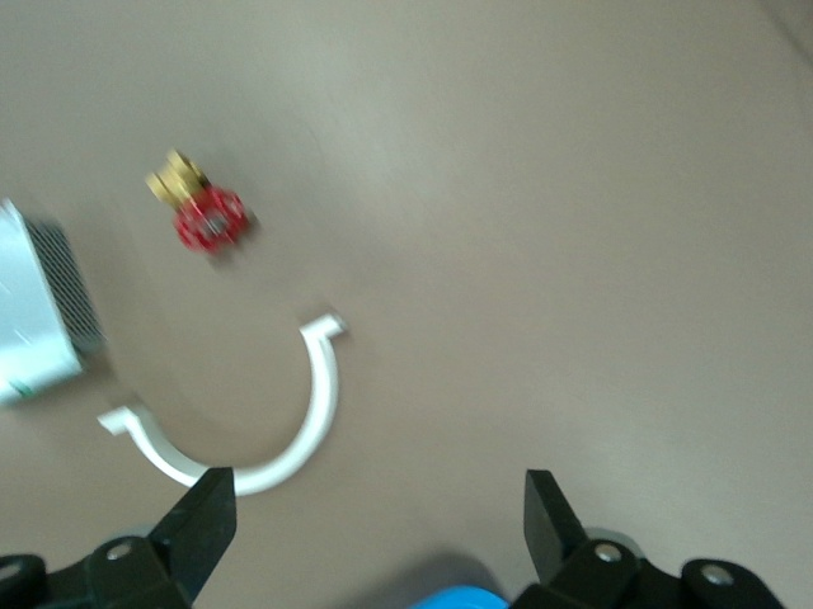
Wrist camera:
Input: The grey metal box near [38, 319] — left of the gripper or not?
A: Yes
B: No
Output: A
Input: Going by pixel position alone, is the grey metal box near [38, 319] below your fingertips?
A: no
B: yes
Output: A
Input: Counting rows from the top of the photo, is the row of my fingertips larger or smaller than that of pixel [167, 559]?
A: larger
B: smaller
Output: B
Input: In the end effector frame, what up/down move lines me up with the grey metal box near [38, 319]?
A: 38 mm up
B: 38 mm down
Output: A
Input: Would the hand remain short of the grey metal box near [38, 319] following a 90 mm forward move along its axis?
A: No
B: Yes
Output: B
